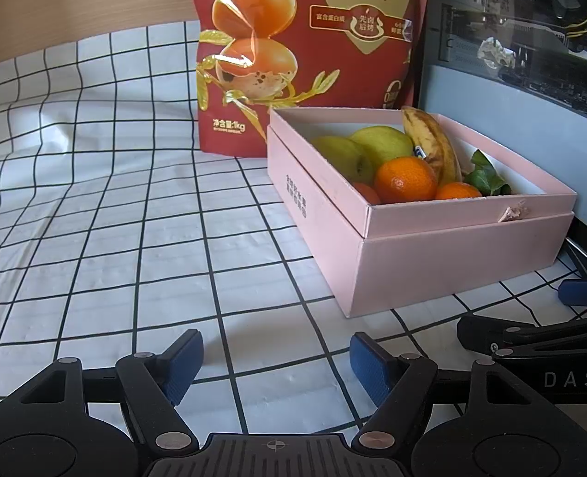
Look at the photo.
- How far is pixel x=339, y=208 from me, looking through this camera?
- 7 in.
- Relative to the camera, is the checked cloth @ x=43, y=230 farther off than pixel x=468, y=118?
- No.
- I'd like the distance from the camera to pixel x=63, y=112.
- 12 in.
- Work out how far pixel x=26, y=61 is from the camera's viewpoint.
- 12 in.
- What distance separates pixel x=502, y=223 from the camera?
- 7 in.
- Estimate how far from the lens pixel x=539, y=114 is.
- 9 in.
